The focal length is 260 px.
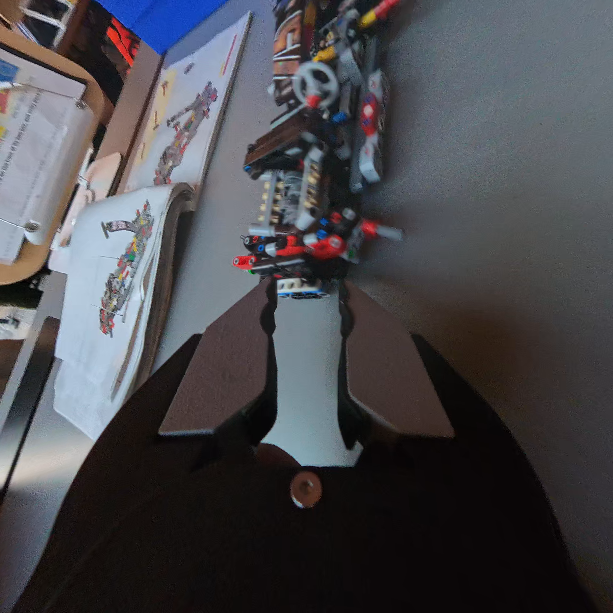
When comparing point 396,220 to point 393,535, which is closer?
point 393,535

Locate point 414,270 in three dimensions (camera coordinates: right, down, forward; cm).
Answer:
(6.0, -2.0, 14.6)

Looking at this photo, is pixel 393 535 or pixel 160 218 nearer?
pixel 393 535

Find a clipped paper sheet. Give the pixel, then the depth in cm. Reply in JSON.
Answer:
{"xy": [32, 134], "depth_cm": 35.1}

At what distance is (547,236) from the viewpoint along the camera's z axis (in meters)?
0.118

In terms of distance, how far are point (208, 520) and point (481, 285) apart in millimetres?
139

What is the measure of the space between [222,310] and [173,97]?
37.4cm

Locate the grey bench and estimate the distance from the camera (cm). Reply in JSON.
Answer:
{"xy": [504, 229], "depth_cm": 12.8}

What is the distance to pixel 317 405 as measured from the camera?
0.157 m

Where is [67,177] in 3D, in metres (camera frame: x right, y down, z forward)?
(-0.324, -0.176, 0.361)

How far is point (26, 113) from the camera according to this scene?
0.351 m

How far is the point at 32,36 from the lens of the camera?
51.75 inches

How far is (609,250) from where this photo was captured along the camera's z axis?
0.106 meters

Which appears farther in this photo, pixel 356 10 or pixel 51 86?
pixel 51 86

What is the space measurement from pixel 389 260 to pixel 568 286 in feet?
0.259

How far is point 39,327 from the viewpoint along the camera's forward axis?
1.501ft

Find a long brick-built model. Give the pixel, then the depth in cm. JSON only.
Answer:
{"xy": [314, 182], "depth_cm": 13.6}

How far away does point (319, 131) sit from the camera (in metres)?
0.138

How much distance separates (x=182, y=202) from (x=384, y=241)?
21.9 cm

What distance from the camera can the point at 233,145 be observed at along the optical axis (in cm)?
27.8
